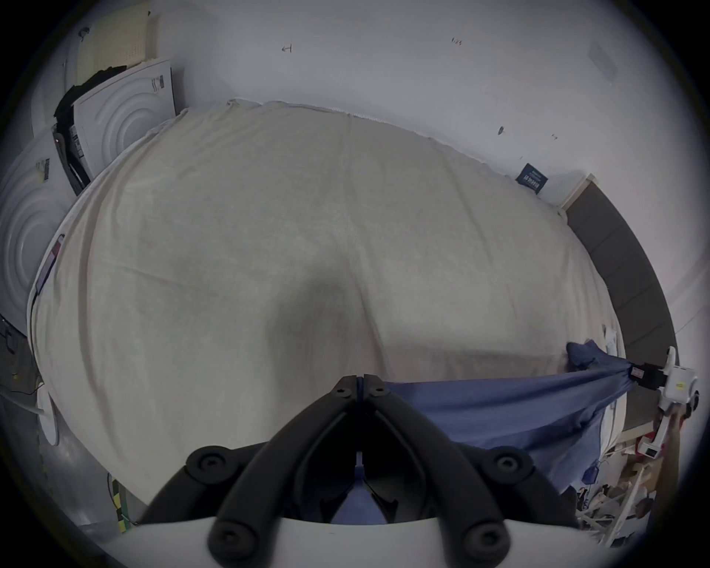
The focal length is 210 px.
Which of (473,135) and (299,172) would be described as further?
(473,135)

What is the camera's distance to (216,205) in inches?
10.33

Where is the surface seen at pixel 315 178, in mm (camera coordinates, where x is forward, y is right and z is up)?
(334, -70, 185)

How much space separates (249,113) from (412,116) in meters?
0.65

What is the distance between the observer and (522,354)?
0.819ft

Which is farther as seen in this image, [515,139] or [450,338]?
[515,139]

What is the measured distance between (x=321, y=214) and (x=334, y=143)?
0.904 ft

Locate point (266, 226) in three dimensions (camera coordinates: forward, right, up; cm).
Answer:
(26.1, -12.1, 7.9)

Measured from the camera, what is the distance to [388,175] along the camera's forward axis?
1.289 ft

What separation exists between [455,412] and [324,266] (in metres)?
0.21

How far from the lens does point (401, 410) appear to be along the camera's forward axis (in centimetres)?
7.3

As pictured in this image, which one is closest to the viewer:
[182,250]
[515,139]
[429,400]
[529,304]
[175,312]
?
[429,400]

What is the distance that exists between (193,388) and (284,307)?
0.435 feet

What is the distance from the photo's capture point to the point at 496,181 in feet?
1.96

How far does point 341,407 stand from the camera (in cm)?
7.8

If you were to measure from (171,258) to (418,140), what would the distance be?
0.75m

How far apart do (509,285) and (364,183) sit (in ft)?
1.06

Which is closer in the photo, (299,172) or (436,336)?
(436,336)

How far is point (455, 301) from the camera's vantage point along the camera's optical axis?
26.8 cm

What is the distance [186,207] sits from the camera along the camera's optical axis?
0.816 feet

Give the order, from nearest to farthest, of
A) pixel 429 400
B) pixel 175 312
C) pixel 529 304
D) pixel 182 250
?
1. pixel 429 400
2. pixel 175 312
3. pixel 182 250
4. pixel 529 304

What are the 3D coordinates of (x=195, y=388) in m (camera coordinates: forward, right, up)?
(0.152, -0.158, -0.103)

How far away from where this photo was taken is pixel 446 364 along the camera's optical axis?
0.22 metres
